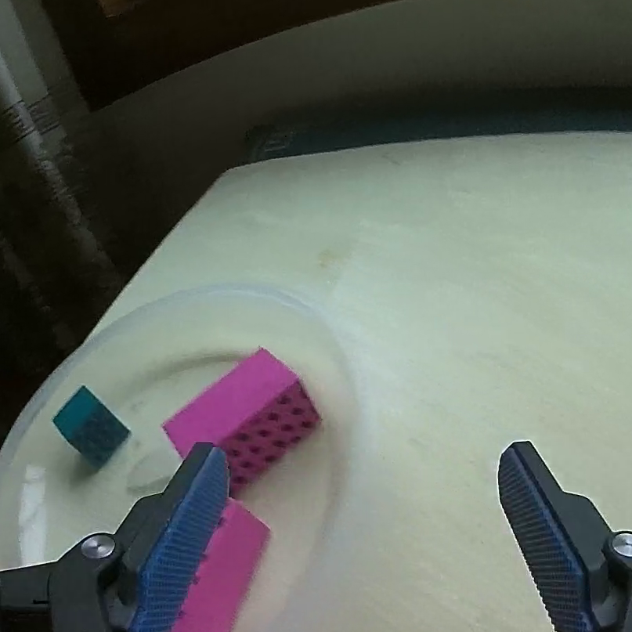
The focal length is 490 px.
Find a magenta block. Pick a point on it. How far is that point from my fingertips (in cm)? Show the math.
Where the fingertips would meet: at (368, 449), depth ~ 12.9 cm
Magenta block: at (256, 412), depth ~ 19.8 cm
Forward = object depth - fingertip depth = 19.8 - 12.9 = 6.9 cm
Right of the fingertips ~ -4.7 cm
Down from the fingertips ~ 0.4 cm
Straight-line distance = sqrt(forward**2 + right**2 + down**2) = sqrt(6.9**2 + (-4.7)**2 + 0.4**2) = 8.4 cm
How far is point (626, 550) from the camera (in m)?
0.07
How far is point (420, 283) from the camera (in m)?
0.27
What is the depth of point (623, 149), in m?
0.30
